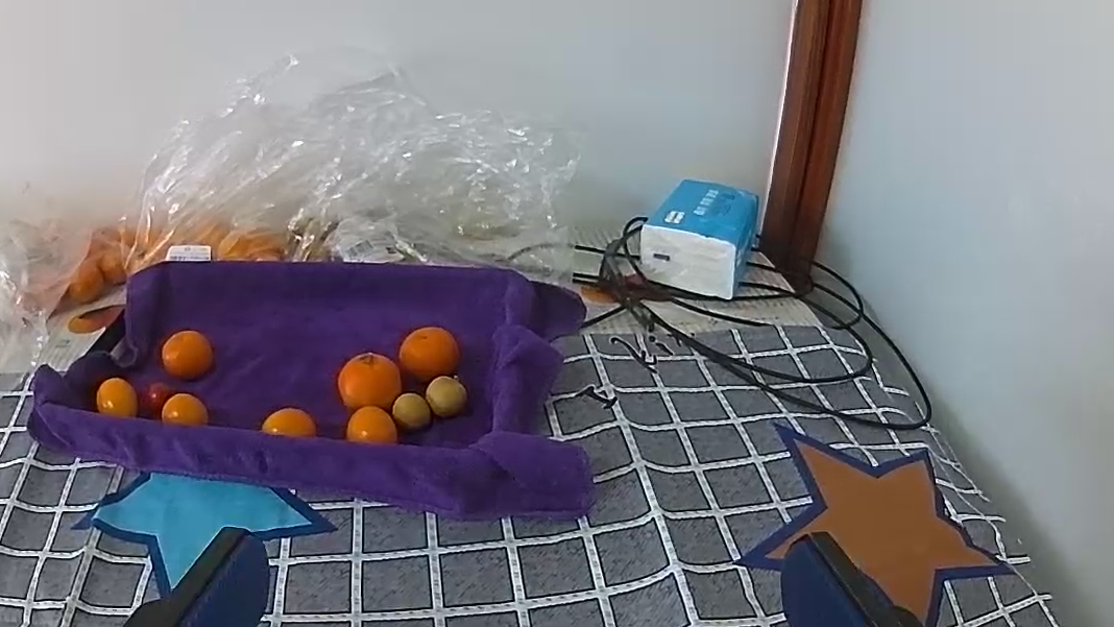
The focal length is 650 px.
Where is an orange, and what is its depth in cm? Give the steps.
Pixel: (370, 382)
Endpoints: (337, 382), (401, 380)
Span in the image = sqrt((401 - 337)^2 + (382 - 380)^2) = 64 px
Actual span ≈ 4.2 cm
Distance from the camera = focal length * actual span / span in the image = 650 * 4.2 / 64 = 42.7 cm
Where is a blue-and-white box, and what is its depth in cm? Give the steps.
Pixel: (696, 241)
Endpoints: (647, 221), (749, 250)
Span in the image = sqrt((749 - 647)^2 + (250 - 221)^2) = 106 px
Actual span ≈ 9.4 cm
Distance from the camera = focal length * actual span / span in the image = 650 * 9.4 / 106 = 57.6 cm
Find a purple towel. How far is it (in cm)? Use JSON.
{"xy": [284, 326], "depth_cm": 49.9}
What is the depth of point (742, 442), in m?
0.408
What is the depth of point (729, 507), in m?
0.364
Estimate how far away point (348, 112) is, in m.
0.566
